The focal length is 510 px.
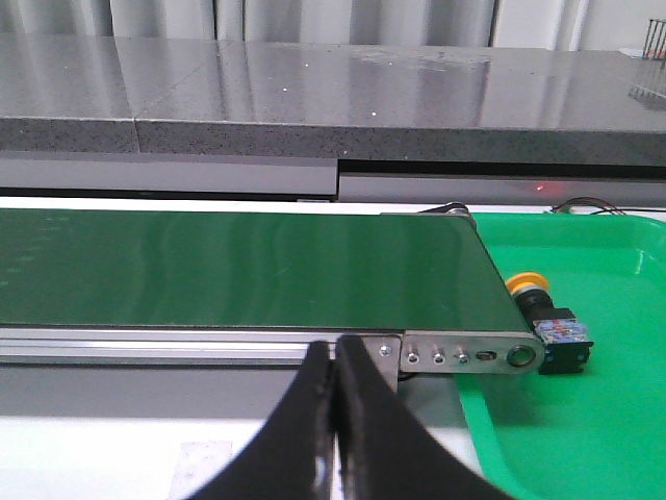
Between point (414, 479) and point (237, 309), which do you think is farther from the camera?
point (237, 309)

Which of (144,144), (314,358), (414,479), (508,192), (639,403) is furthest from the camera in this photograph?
(508,192)

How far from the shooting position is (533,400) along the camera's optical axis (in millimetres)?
341

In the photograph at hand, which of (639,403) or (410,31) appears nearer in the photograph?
(639,403)

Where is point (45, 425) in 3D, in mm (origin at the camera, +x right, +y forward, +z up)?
(-177, 321, -116)

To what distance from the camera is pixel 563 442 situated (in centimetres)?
31.3

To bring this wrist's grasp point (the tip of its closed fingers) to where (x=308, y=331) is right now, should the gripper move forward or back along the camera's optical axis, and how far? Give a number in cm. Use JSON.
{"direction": "forward", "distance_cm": 18.1}

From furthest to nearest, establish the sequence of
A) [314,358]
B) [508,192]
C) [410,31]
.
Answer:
[410,31] > [508,192] > [314,358]

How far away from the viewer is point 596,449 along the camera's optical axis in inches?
12.14

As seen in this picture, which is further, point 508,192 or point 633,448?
point 508,192

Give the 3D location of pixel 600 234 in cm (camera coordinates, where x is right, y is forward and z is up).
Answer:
(27.1, 51.6, 0.3)

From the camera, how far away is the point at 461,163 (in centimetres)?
61.6

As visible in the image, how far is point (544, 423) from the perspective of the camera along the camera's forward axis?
32.5 cm

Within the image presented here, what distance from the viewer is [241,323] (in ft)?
0.99

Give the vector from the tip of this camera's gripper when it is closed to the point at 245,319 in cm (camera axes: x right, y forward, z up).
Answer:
(-5.3, 18.7, -1.6)

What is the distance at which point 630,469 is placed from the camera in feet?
0.97

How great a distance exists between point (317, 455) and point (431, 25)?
4.024 feet

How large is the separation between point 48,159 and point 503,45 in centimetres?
96.7

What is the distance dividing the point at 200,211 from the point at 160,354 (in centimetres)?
15.5

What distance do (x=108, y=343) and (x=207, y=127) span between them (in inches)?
12.83

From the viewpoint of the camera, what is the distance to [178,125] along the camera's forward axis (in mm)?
568

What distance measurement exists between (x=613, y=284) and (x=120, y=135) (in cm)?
52.5

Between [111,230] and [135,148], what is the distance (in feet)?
0.71

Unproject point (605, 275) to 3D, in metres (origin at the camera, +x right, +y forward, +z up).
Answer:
(0.258, 0.484, -0.035)

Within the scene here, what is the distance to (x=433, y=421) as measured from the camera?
33.0 centimetres

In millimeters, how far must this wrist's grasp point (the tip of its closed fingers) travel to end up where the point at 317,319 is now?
189

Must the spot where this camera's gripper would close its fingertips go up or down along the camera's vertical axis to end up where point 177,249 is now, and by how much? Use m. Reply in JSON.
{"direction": "up", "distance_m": 0.024}
